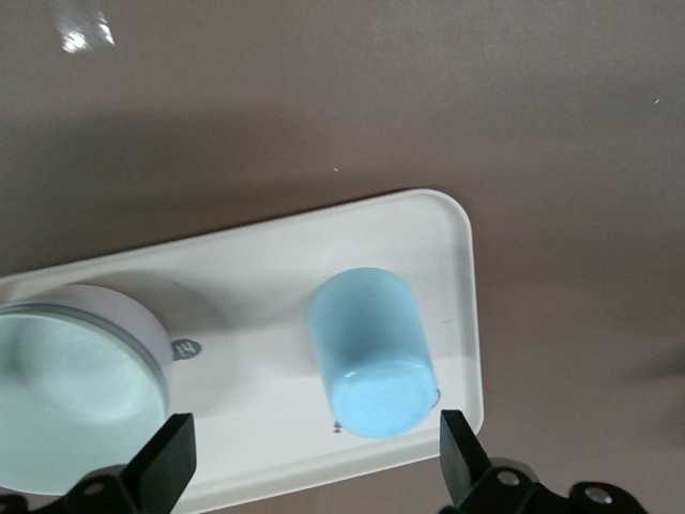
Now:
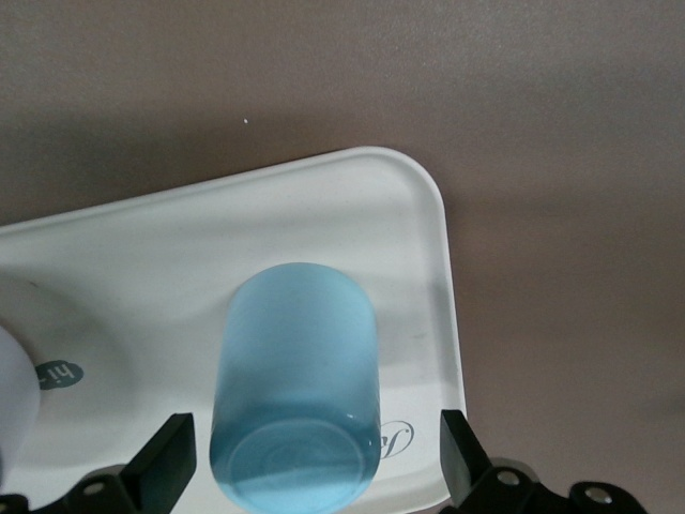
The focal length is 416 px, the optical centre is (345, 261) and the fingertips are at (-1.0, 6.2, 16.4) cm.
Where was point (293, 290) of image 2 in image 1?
[367, 287]
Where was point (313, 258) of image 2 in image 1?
[374, 264]
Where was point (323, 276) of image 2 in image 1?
[382, 277]
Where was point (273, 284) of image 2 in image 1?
[350, 283]
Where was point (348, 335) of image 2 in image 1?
[409, 317]
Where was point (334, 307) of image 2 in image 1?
[396, 299]
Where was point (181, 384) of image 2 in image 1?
[273, 358]
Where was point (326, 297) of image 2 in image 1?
[390, 291]
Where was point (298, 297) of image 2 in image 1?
[371, 292]
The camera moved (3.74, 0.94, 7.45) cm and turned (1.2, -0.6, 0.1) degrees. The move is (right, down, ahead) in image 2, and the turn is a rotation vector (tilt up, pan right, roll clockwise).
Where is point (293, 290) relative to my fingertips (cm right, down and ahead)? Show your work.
In image 1: (367, 287)
Lens distortion: small
With the camera's turn undone = (367, 287) rotated by (-1.2, 0.6, -0.1) degrees = (371, 296)
Parallax in x = 371 − 293 = 78 px
Pixels from centre = 371 − 345 = 26 px
Depth = (focal length × move right − pixels from centre × move ahead) / parallax = (416 × 3.74 − 26 × 7.45) / 78 = (1555.84 − 193.7) / 78 = 1362.14 / 78 = 17.5 cm
Right of the camera = (x − centre x) × depth / focal length = (293 − 345) × 17.5 / 416 = -2.2 cm
Down from the camera = (y − centre y) × depth / focal length = (290 − 261) × 17.5 / 416 = 1.2 cm
From the fingertips = (right, down, depth) − fingertips = (-2.2, 1.2, 17.5) − (-1.0, 6.2, 16.4) = (-1.2, -5.0, 1.1) cm
Between the fingers? no
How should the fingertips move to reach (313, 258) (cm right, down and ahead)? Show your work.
In image 1: (374, 264)
Lens distortion: small
With the camera's turn undone = (374, 264) rotated by (-1.2, 0.6, -0.1) degrees = (378, 273)
Parallax in x = 378 − 313 = 65 px
Pixels from centre = 378 − 345 = 33 px
Depth = (focal length × move right − pixels from centre × move ahead) / parallax = (416 × 3.74 − 33 × 7.45) / 65 = (1555.84 − 245.85) / 65 = 1309.99 / 65 = 20.2 cm
Right of the camera = (x − centre x) × depth / focal length = (313 − 345) × 20.2 / 416 = -1.6 cm
Down from the camera = (y − centre y) × depth / focal length = (258 − 261) × 20.2 / 416 = -0.1 cm
From the fingertips = (right, down, depth) − fingertips = (-1.6, -0.1, 20.2) − (-1.0, 6.2, 16.4) = (-0.6, -6.3, 3.8) cm
Between the fingers? no
